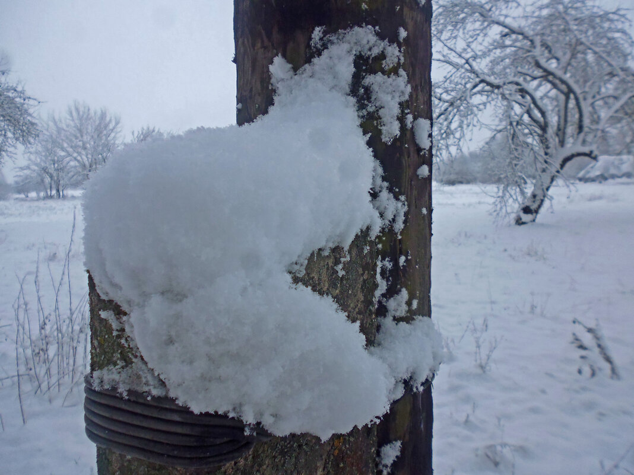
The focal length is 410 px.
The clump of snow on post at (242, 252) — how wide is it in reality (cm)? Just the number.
34.7
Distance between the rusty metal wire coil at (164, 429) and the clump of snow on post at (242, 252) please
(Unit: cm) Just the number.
21.5
